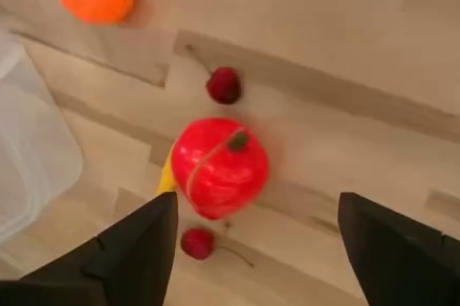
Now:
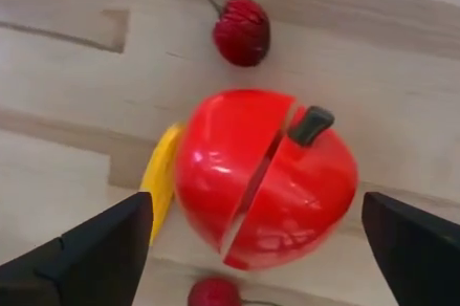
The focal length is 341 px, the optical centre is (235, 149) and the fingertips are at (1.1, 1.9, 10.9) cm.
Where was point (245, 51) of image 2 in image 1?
[223, 97]
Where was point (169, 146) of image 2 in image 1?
[175, 145]
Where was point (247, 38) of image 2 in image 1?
[224, 90]
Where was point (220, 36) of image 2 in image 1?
[210, 87]
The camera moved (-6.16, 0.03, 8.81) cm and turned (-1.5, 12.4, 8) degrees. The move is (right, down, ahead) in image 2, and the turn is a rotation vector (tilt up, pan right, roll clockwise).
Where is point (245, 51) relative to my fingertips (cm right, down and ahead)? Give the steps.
Match in image 1: (223, 97)
Lens distortion: small
Without the rotation = (223, 97) rotated by (1.5, -12.4, -8) degrees = (139, 93)
Parallax in x = 139 − 245 = -106 px
Pixels from centre = 139 − 235 = -96 px
Depth = (focal length × move right − pixels from centre × move ahead) / parallax = (341 × (-6.16) − (-96) × 8.81) / (-106) = (-2100.56 − (-845.76)) / (-106) = -1254.8 / (-106) = 11.8 cm
Right of the camera = (x − centre x) × depth / focal length = (245 − 235) × 11.8 / 341 = 0.3 cm
Down from the camera = (y − centre y) × depth / focal length = (51 − 149) × 11.8 / 341 = -3.4 cm
Offset = (right, down, depth) − fingertips = (0.3, -3.4, 11.8) − (1.1, 1.9, 10.9) = (-0.8, -5.3, 0.9) cm
Between the fingers? no
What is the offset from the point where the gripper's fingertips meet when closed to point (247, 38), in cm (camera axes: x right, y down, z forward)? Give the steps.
Match in image 1: (224, 90)
Lens distortion: small
Without the rotation = (224, 90) rotated by (1.5, -12.4, -8) degrees = (139, 86)
Parallax in x = 139 − 247 = -108 px
Pixels from centre = 139 − 235 = -96 px
Depth = (focal length × move right − pixels from centre × move ahead) / parallax = (341 × (-6.16) − (-96) × 8.81) / (-108) = (-2100.56 − (-845.76)) / (-108) = -1254.8 / (-108) = 11.6 cm
Right of the camera = (x − centre x) × depth / focal length = (247 − 235) × 11.6 / 341 = 0.4 cm
Down from the camera = (y − centre y) × depth / focal length = (38 − 149) × 11.6 / 341 = -3.8 cm
Offset = (right, down, depth) − fingertips = (0.4, -3.8, 11.6) − (1.1, 1.9, 10.9) = (-0.7, -5.7, 0.7) cm
Between the fingers? no
